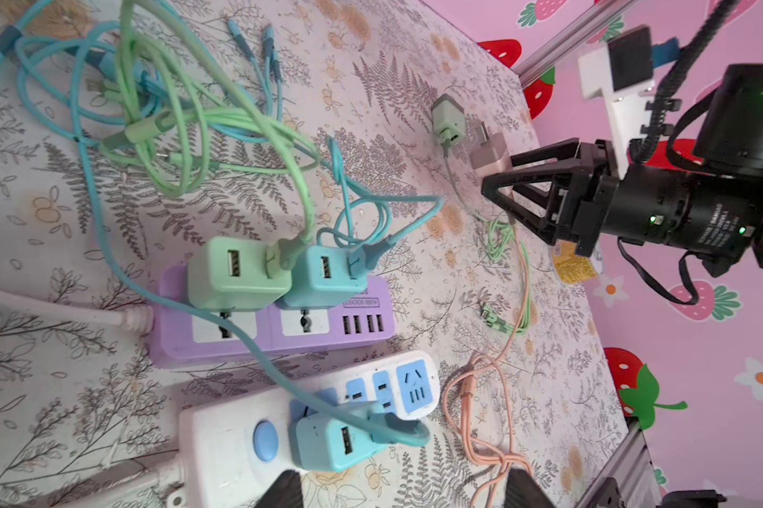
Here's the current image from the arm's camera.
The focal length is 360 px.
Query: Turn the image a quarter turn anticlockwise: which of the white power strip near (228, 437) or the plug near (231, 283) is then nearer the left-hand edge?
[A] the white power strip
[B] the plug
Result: B
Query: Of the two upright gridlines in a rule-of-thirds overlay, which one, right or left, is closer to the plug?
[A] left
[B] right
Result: A
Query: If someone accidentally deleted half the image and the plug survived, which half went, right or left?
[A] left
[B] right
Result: B
